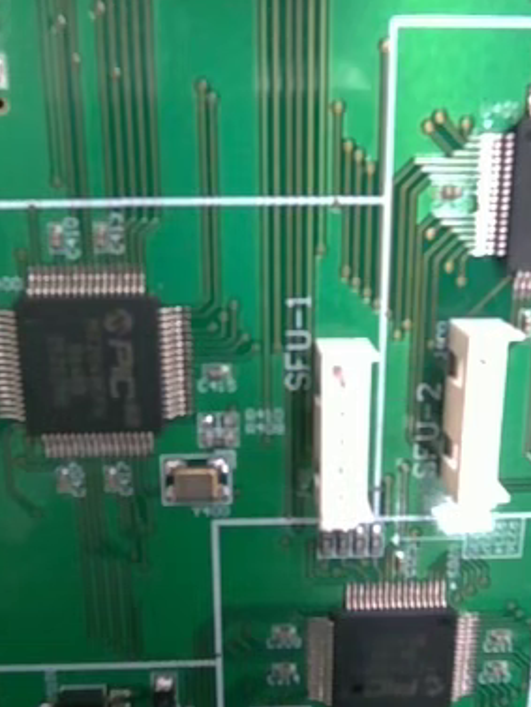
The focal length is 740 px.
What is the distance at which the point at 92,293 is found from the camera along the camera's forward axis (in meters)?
0.051

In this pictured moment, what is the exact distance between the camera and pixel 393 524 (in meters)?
0.055

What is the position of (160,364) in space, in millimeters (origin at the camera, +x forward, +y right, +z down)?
(52, -7, 1)

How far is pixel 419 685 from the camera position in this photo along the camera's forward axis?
58mm

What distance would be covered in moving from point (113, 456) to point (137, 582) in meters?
0.010

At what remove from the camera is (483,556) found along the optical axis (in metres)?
0.056

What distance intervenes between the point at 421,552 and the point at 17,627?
1.26 inches

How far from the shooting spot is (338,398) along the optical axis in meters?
0.049

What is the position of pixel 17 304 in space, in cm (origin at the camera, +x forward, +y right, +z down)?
(5.0, -1.7, -0.3)

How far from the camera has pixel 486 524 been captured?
0.056 m

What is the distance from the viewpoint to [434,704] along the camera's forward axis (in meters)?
0.058

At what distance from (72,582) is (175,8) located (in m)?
0.041

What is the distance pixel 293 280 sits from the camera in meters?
0.051

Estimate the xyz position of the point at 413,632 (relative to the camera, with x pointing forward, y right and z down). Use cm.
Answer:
(5.7, 1.2, 2.2)

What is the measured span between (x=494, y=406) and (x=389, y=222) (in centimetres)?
1.4

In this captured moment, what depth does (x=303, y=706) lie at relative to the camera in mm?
59
